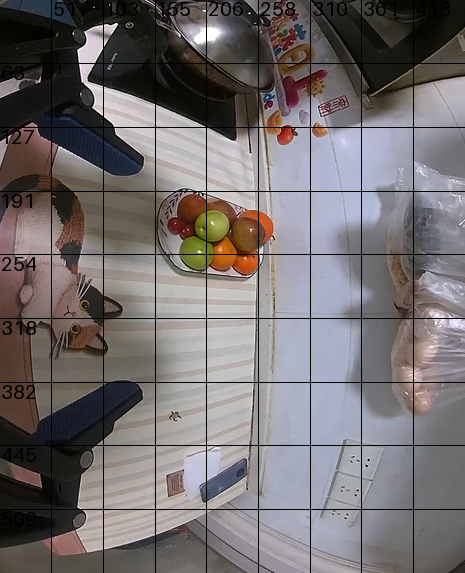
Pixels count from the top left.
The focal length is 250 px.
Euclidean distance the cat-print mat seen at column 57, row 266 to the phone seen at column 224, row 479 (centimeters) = 62
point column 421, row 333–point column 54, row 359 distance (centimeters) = 53
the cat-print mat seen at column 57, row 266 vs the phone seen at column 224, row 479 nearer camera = cat-print mat
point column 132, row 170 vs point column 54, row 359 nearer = point column 132, row 170
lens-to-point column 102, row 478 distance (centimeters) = 32
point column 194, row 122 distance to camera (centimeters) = 50
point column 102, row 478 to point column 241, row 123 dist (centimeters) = 91
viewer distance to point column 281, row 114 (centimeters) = 57
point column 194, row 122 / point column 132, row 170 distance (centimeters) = 52
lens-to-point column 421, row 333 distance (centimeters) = 28
